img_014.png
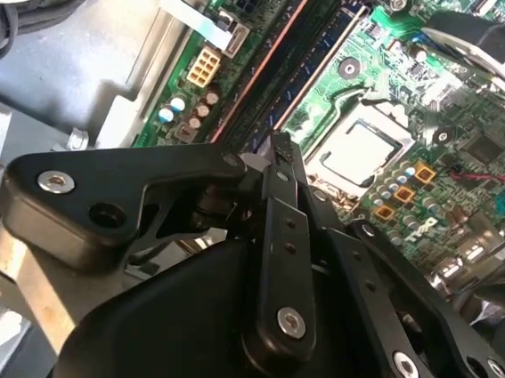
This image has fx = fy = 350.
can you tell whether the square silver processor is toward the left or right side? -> right
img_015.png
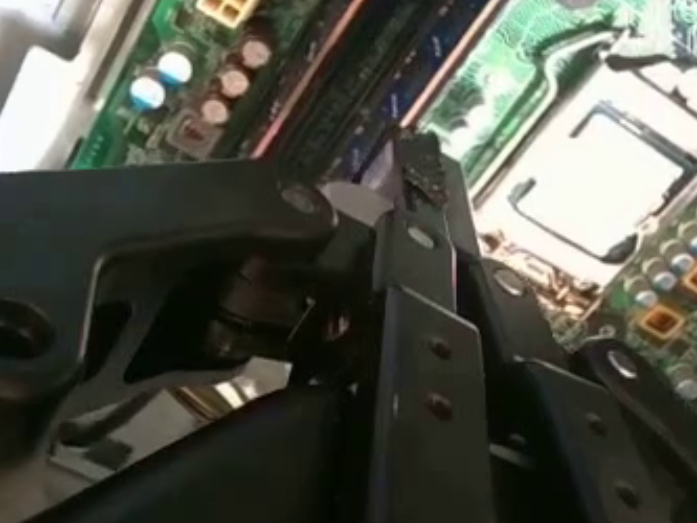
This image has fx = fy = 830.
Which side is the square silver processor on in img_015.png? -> right
